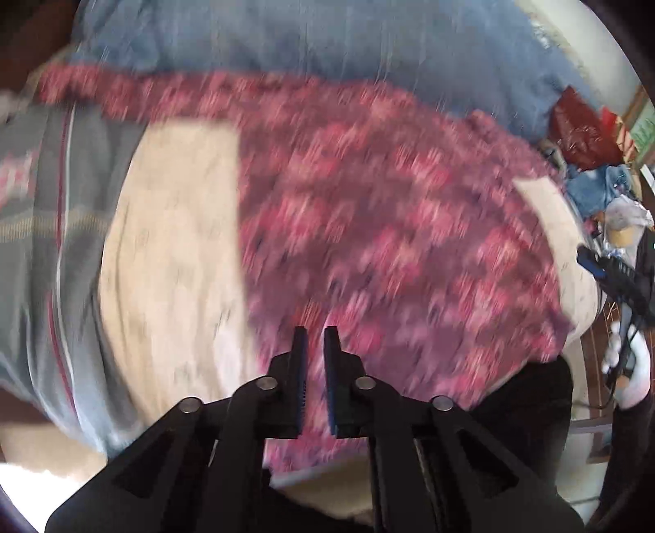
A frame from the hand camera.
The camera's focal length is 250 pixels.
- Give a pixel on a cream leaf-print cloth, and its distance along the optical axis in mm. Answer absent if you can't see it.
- x=172, y=245, 183 millimetres
